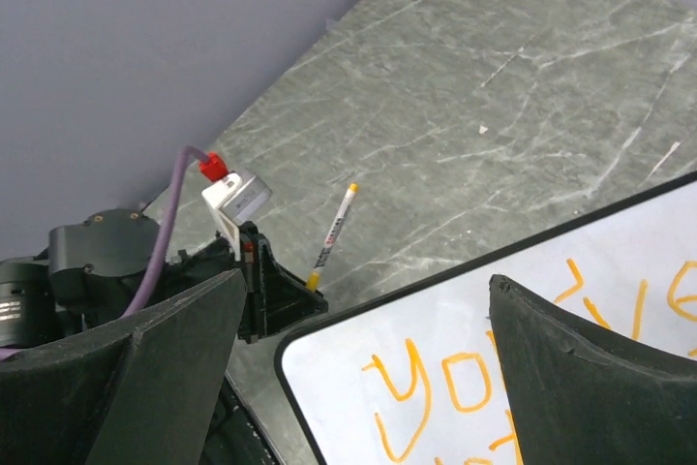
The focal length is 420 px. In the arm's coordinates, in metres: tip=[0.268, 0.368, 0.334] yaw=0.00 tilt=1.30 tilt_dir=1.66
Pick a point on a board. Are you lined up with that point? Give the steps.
Board: at (660, 266)
Going straight down, the gripper lands at: (444, 347)
Offset right in the picture ≈ 0.143 m
Offset up in the picture ≈ 0.044 m
Picture right, in the arm's axes = (cos(yaw), sin(yaw)) = (cos(0.00), sin(0.00)) = (1.000, 0.000)
Picture up, in the arm's axes = (-sin(yaw), cos(yaw)) = (0.000, 1.000)
Move = offset right × picture right + offset up × picture up = 0.143 × (1.000, 0.000) + 0.044 × (0.000, 1.000) = (0.143, 0.044) m
New position = tip + move = (0.268, 0.368) + (0.143, 0.044) = (0.411, 0.412) m
Distance to move = √(0.143² + 0.044²) = 0.150 m
Lined up (within 0.02 m)? 0.150 ≥ 0.02, so no
